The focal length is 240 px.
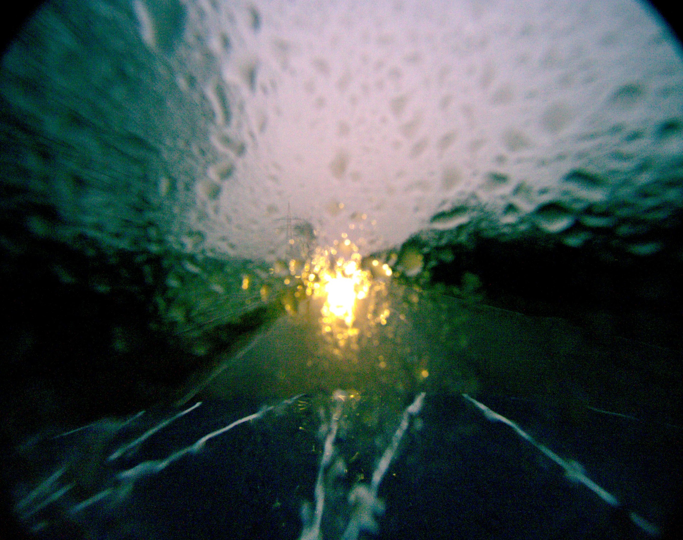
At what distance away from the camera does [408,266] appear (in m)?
46.1

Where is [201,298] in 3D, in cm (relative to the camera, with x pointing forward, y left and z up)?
(3107, 1836, -328)

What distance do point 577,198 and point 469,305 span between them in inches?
246

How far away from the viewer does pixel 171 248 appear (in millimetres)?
6931

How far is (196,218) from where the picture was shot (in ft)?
25.6

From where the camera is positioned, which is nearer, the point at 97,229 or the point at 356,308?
the point at 97,229

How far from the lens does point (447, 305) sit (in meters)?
10.9

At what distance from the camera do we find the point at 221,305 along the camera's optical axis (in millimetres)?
24440

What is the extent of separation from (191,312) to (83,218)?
1815cm

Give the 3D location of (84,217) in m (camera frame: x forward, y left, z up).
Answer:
(4.59, 4.94, 1.06)

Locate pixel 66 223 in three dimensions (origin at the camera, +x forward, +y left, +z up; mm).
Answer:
(4271, 4914, 873)

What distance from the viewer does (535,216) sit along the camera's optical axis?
12.0 meters

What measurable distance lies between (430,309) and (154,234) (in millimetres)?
9568

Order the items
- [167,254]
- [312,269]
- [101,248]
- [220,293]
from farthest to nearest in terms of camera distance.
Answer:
[220,293], [312,269], [167,254], [101,248]

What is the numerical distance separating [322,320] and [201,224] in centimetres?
522

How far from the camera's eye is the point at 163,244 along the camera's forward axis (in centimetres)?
663

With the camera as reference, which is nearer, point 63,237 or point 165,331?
point 63,237

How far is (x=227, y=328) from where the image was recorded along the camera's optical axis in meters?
9.18

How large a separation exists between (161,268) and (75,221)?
1.90 m

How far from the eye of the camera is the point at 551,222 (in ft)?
39.0

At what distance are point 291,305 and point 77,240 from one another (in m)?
8.61

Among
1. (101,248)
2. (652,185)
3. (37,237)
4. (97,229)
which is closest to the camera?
(37,237)

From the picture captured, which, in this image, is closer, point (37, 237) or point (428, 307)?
point (37, 237)
